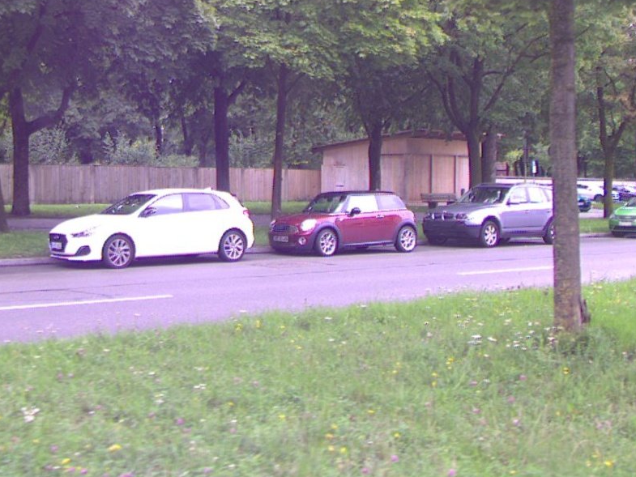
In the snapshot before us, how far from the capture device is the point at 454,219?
21843mm

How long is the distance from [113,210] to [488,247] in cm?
866

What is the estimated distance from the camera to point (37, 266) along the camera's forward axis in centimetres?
1346

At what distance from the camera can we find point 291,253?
1684 centimetres

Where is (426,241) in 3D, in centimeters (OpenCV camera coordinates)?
(256, 5, 2067)

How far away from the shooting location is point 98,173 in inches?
1473

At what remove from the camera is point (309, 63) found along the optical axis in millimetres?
19319

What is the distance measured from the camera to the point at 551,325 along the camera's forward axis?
20.9ft

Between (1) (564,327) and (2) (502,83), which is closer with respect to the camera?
(1) (564,327)

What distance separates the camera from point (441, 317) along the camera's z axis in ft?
24.0

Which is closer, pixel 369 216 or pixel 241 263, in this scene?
pixel 241 263

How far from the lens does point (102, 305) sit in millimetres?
8836

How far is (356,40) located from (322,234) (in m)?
4.70

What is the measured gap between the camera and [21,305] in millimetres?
8744

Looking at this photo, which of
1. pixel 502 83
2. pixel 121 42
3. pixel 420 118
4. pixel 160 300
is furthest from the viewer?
pixel 420 118

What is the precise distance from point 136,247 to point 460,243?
8.51 meters

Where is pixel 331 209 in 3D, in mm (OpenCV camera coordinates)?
(265, -642, 18510)

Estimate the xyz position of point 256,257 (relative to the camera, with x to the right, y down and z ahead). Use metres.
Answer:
(-1.21, 0.36, 15.51)

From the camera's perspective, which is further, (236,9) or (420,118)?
(420,118)

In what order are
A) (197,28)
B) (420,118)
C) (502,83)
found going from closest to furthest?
(197,28) < (502,83) < (420,118)

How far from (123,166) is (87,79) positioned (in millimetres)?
10937

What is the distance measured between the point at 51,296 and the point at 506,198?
1539 centimetres

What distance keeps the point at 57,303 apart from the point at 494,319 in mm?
4819
